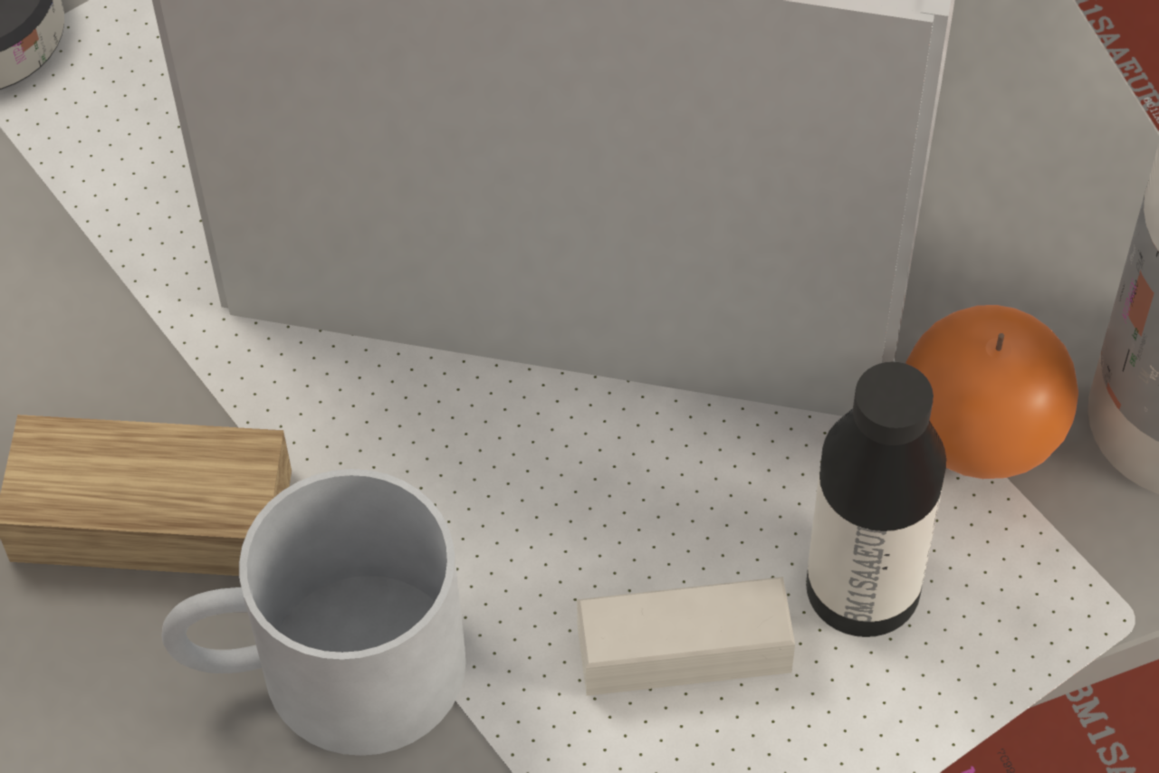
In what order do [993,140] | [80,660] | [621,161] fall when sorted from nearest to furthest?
1. [621,161]
2. [80,660]
3. [993,140]

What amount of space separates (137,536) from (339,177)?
176mm

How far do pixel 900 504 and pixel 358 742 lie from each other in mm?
247

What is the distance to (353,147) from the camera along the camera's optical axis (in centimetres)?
112.3

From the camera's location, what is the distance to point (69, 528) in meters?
1.158

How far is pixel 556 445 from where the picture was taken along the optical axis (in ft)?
3.990

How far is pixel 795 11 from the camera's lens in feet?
3.262

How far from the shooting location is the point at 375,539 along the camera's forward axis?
45.23 inches

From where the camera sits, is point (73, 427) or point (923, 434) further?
point (73, 427)

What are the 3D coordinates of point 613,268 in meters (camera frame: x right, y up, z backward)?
(0.014, 0.050, -1.159)

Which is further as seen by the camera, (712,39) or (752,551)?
(752,551)

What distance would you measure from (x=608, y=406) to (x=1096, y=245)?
24.5cm

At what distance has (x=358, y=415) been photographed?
1226 mm

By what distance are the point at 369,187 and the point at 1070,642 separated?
35.6 centimetres

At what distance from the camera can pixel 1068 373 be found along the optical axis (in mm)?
1165

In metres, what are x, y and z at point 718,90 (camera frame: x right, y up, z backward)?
(0.053, 0.114, -1.042)

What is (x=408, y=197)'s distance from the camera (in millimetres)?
1146
